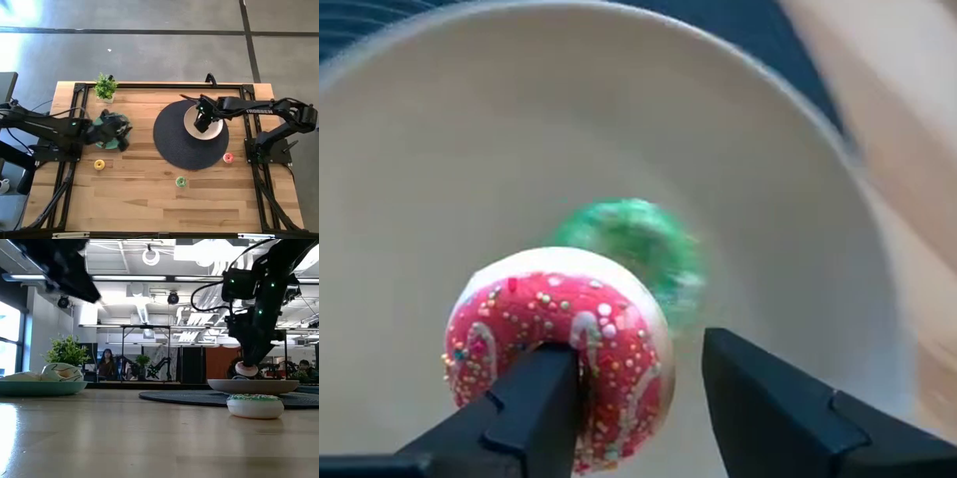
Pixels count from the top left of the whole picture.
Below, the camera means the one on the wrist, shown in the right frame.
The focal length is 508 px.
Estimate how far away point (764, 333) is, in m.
0.160
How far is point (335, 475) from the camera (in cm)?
3.4
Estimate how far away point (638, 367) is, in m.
0.092
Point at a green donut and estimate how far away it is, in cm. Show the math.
Pixel: (630, 235)
Edge pixels: (579, 209), (700, 291)
Size in pixels = √((700 − 579)² + (291 − 209)²) = 146 px
Real size ≈ 4.4 cm
Depth = focal length × real size ÷ size in pixels = 508 × 4.4 ÷ 146 = 15.3 cm
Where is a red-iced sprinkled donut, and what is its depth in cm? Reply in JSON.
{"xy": [560, 316], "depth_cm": 9.1}
